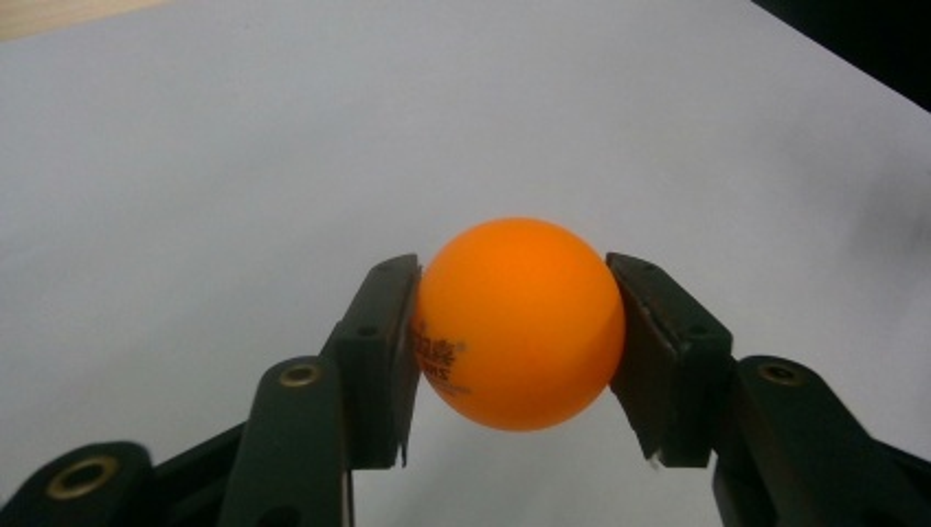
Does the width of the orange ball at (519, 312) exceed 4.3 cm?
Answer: Nope
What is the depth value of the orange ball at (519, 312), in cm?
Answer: 6.1 cm
